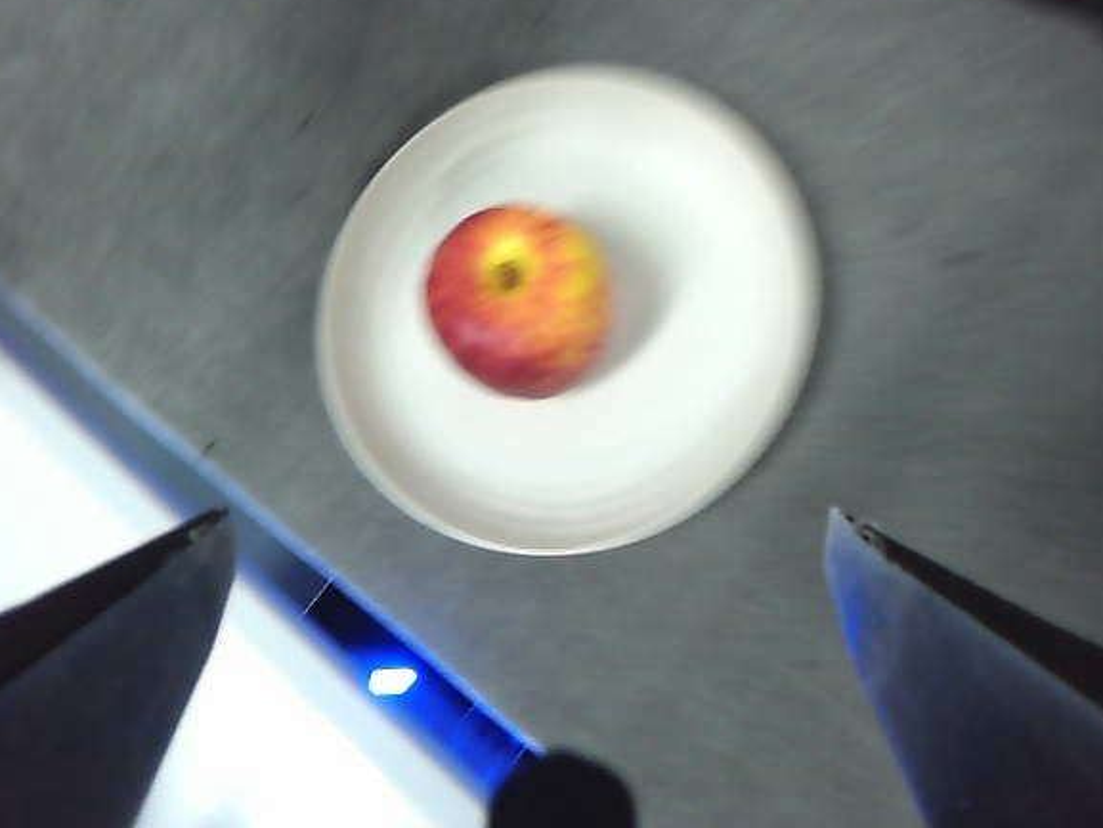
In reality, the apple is 6.6 cm wide.
